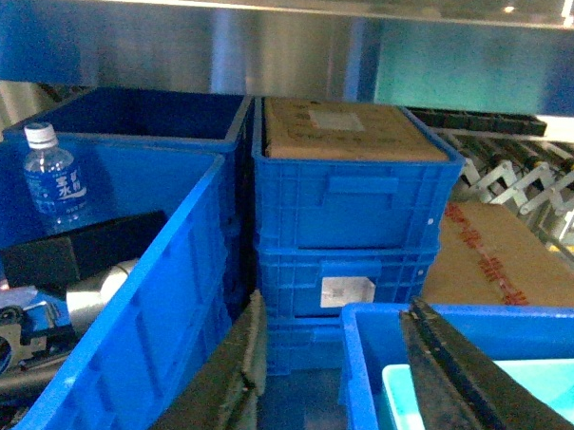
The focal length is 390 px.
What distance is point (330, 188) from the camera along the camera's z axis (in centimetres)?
55.7

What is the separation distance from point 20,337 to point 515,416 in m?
0.51

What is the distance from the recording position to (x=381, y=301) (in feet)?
2.27

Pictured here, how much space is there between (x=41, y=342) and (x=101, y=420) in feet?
0.68

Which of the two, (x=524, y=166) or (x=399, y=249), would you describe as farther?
(x=524, y=166)

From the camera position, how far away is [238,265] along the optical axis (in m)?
0.73

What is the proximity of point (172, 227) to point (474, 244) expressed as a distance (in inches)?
29.95

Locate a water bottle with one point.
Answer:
(52,177)

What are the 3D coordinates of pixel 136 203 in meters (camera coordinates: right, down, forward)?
(-0.230, -0.017, 0.598)

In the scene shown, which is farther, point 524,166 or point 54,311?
point 524,166

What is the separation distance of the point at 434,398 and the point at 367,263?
0.56 meters

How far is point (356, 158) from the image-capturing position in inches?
22.26

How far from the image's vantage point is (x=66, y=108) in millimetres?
718

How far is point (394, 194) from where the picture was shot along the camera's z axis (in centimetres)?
58.3

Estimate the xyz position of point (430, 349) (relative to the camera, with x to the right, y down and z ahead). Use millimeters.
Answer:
(31, 29, 81)

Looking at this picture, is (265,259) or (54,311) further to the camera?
(265,259)

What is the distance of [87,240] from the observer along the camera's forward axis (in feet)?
1.39

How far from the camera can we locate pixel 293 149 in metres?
0.57

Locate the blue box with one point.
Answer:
(398,410)
